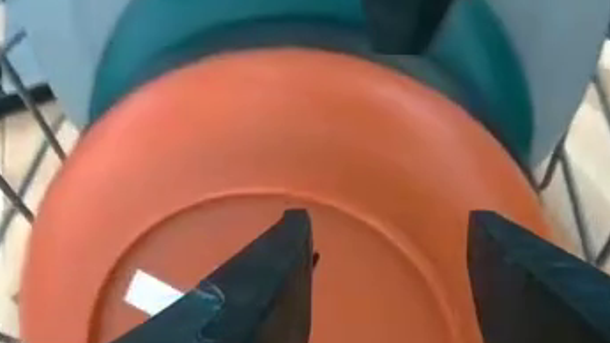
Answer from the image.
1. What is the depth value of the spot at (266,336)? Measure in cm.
6.5 centimeters
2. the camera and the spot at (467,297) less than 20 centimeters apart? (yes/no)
yes
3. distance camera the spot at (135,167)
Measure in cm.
14.2 centimeters
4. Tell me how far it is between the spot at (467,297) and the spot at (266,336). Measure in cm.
8.0 centimeters
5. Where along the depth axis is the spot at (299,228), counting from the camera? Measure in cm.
9.5 centimeters
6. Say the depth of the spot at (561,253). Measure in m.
0.083 meters
